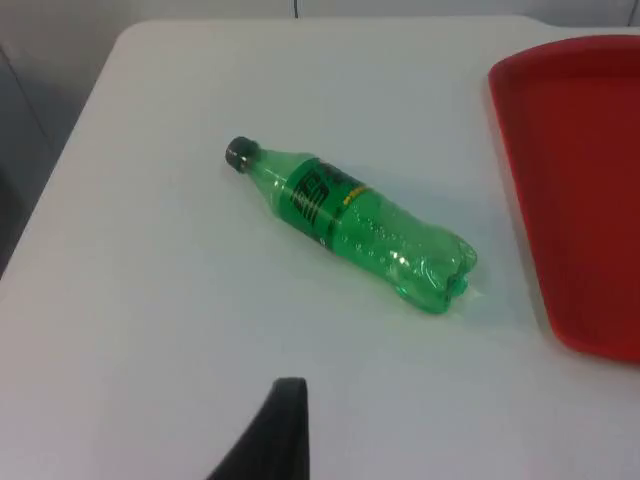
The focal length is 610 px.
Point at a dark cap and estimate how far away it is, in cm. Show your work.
Location: (243, 149)
Edges: (232, 166), (249, 139)
Span in the image = √((249 - 232)² + (166 - 139)²) = 32 px
Real span ≈ 2.9 cm
Distance from the camera = focal length · real span / span in the image = 610 · 2.9 / 32 = 55.3 cm
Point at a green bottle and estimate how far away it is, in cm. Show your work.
Location: (423, 259)
Edges: (329, 248), (364, 185)
Span in the image = √((364 - 329)² + (248 - 185)²) = 72 px
Real span ≈ 5.7 cm
Distance from the camera = focal length · real span / span in the image = 610 · 5.7 / 72 = 48.3 cm
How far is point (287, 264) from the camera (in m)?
0.505
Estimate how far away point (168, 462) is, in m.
0.403
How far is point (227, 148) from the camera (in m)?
0.555
